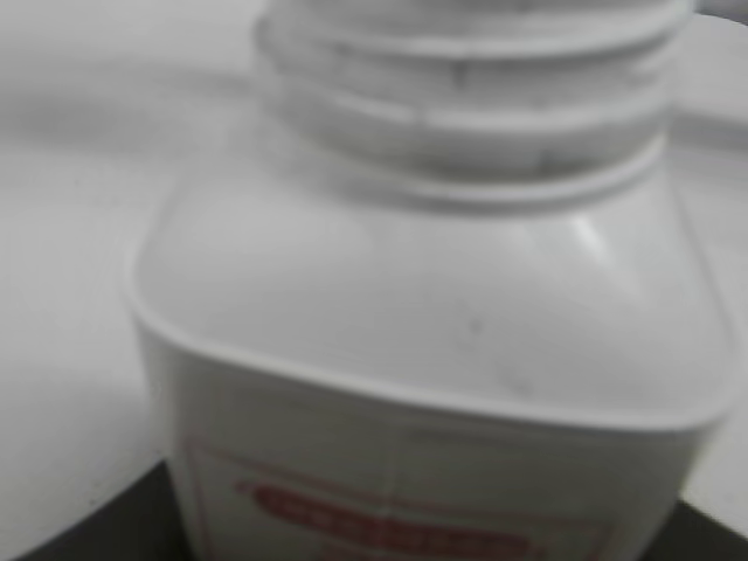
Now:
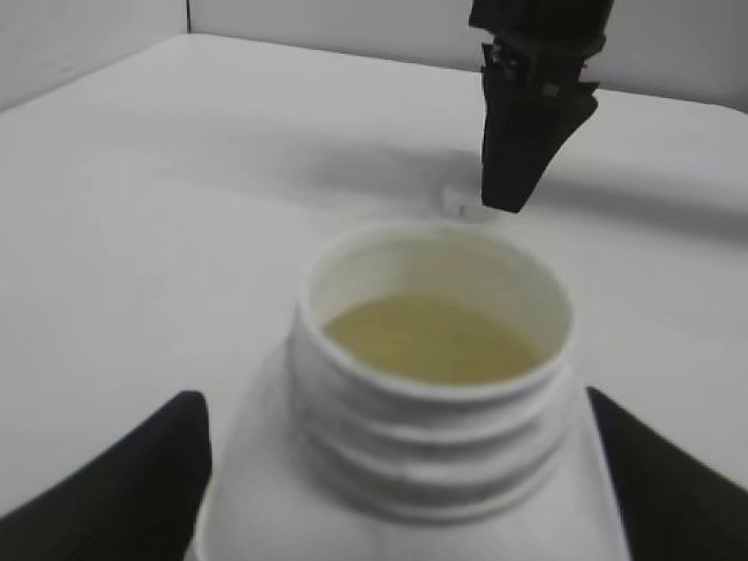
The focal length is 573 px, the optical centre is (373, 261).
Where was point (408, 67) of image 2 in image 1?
out of view
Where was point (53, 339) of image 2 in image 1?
out of view
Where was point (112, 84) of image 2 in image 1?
out of view
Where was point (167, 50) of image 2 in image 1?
out of view
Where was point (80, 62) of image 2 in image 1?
out of view
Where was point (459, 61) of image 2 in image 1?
out of view
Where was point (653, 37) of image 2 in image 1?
out of view
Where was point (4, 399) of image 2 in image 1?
out of view
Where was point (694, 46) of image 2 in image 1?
out of view
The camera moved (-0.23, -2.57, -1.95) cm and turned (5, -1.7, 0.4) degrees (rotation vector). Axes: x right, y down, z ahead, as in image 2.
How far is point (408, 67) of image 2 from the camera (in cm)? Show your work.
Match in image 1: out of view, so can't triangulate
Depth by eye ≈ 54.6 cm
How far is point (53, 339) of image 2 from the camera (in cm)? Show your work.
Match in image 1: out of view, so can't triangulate
Depth by eye ≈ 20.2 cm
